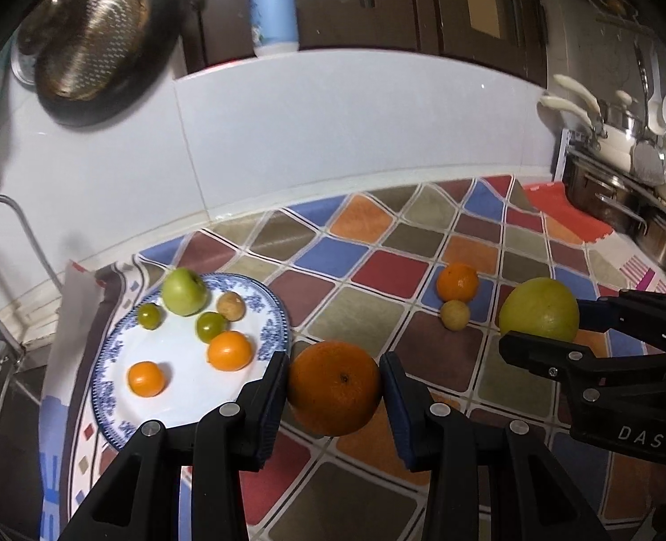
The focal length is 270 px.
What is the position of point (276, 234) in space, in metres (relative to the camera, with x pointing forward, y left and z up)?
(0.348, 0.074, 0.047)

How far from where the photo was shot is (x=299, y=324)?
0.242 metres

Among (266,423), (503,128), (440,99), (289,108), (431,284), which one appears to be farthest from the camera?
(503,128)

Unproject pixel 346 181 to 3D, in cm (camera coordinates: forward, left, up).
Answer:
(37.5, -1.9, 12.7)

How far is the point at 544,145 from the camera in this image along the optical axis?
0.427 m

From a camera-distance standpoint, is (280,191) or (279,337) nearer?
(279,337)

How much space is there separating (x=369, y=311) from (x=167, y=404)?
7.83 inches

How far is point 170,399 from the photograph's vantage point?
180mm

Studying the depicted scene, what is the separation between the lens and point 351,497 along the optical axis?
0.122 metres

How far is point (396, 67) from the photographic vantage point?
0.962 ft

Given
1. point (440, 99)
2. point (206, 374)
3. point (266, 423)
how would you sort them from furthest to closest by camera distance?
1. point (440, 99)
2. point (206, 374)
3. point (266, 423)

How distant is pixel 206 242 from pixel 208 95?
0.626 feet

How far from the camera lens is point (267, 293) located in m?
0.262

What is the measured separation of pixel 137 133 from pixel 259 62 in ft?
0.566

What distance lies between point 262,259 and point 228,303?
0.105 metres

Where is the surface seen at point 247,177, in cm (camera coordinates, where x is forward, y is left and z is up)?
(33.2, 11.1, 12.3)

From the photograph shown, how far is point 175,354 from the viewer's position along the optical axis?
22.0 cm

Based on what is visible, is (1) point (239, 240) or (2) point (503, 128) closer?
(1) point (239, 240)

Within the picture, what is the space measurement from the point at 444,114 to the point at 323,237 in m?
0.273

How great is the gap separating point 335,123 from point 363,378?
0.327 metres

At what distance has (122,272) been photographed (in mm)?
308

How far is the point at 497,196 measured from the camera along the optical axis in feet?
1.319
